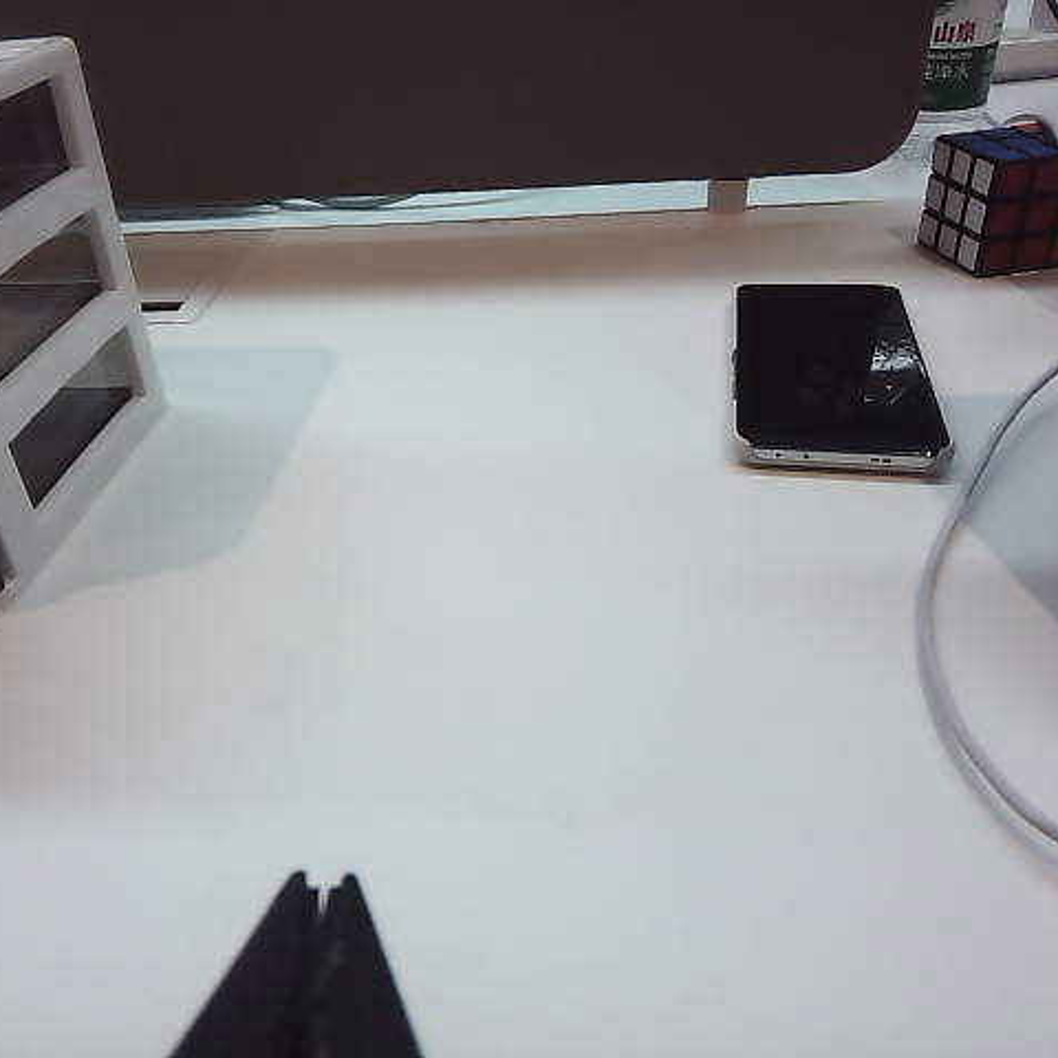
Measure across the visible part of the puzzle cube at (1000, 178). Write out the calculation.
Actual size ≈ 7.6 cm
Opposite edges: (993, 128), (1013, 272)
Size in pixels = √((1013 − 993)² + (272 − 128)²) = 145 px
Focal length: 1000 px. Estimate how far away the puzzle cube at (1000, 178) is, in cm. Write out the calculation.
Distance from the camera = focal length × actual size ÷ size in pixels = 1000 × 7.6 ÷ 145 = 52.4 cm
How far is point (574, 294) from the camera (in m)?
0.556
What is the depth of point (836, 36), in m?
0.569
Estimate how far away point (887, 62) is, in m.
0.574
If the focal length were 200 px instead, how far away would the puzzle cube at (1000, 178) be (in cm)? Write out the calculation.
Distance from the camera = focal length × actual size ÷ size in pixels = 200 × 7.6 ÷ 145 = 10.5 cm
